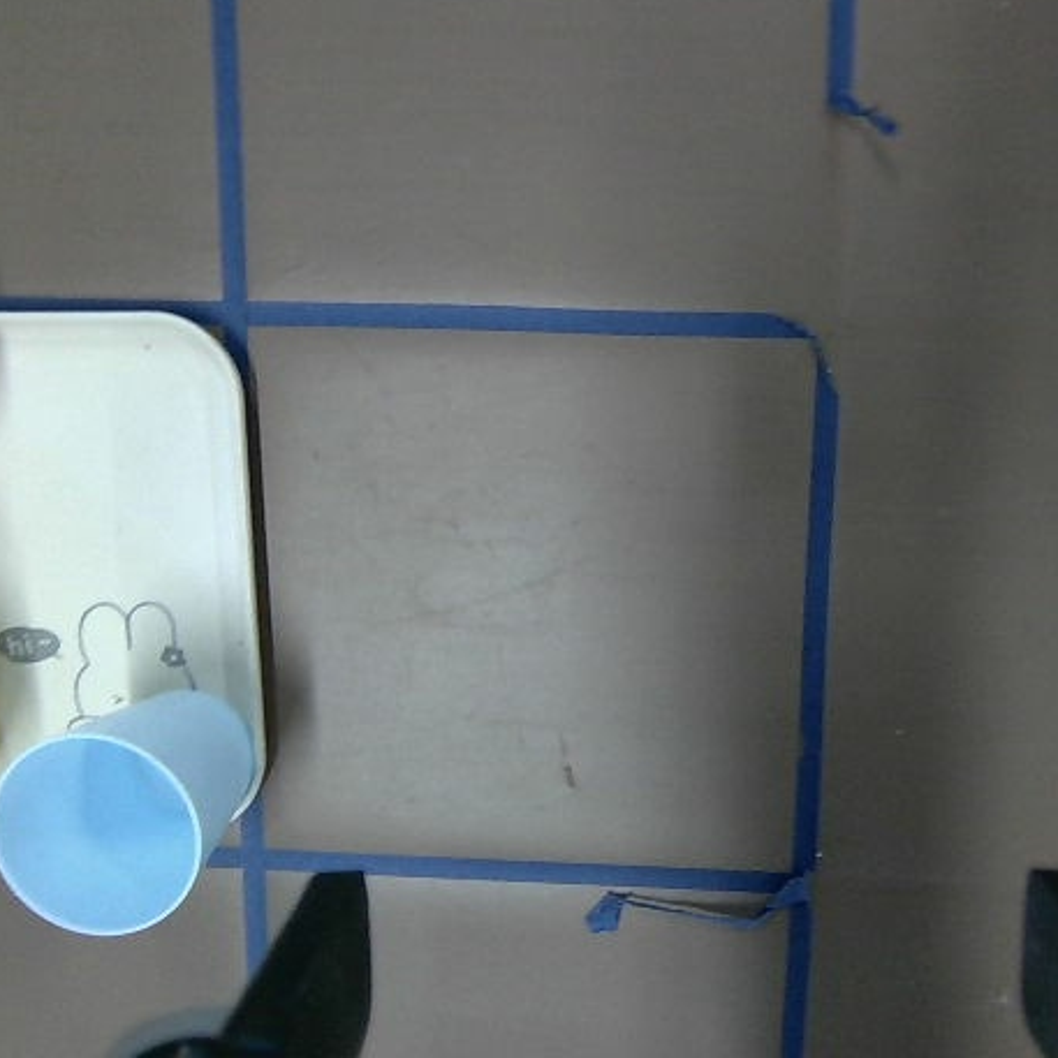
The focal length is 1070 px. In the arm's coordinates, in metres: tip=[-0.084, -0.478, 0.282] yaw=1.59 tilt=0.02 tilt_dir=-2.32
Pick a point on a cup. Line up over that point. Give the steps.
Cup: pixel (112, 813)
Where the gripper would land: (671, 578)
Error right in the image: about -0.232 m
Error up in the image: about -0.089 m
Image right, in the arm's axes = (cos(yaw), sin(yaw)) = (cos(1.59), sin(1.59)) = (-0.019, 1.000)
Image up, in the arm's axes = (-sin(yaw), cos(yaw)) = (-1.000, -0.019)
Move = error right * image right + error up * image up = -0.232 * (-0.019, 1.000) + (-0.089) * (-1.000, -0.019) = (0.093, -0.230) m
Goal = tip + move = (-0.084, -0.478) + (0.093, -0.230) = (0.009, -0.708) m
Distance to move = sqrt(0.093^2 + (-0.230)^2) = 0.248 m
Lined up already (within 0.02 m)? 0.248 >= 0.02, so no
